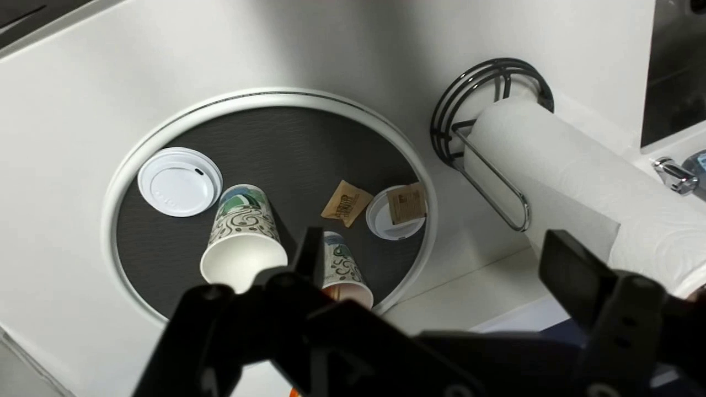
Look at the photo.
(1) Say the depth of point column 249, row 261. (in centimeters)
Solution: Its depth is about 45 centimeters.
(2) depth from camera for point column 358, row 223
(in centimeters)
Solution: Roughly 58 centimeters from the viewpoint.
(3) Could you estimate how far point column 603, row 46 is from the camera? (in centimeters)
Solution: It's roughly 54 centimeters from the lens.
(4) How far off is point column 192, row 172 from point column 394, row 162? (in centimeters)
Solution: It's about 25 centimeters.
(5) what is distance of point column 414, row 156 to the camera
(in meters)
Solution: I'd estimate 0.53 meters.
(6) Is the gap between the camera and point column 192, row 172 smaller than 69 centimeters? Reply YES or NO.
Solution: YES
